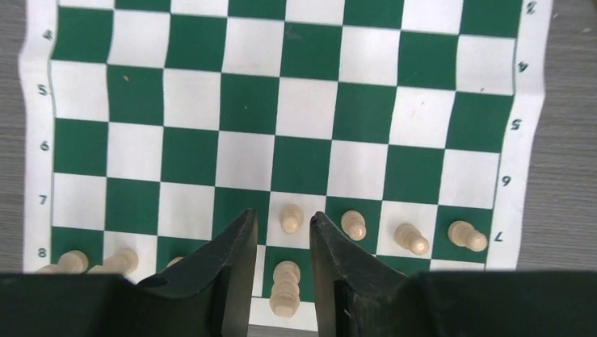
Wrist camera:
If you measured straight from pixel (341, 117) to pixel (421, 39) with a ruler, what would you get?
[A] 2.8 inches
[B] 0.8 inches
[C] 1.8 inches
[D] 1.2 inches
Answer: A
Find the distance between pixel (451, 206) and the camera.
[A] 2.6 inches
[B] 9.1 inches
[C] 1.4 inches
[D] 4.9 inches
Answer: B
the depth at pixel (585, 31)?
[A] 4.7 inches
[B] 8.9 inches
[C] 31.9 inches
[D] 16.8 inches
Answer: B
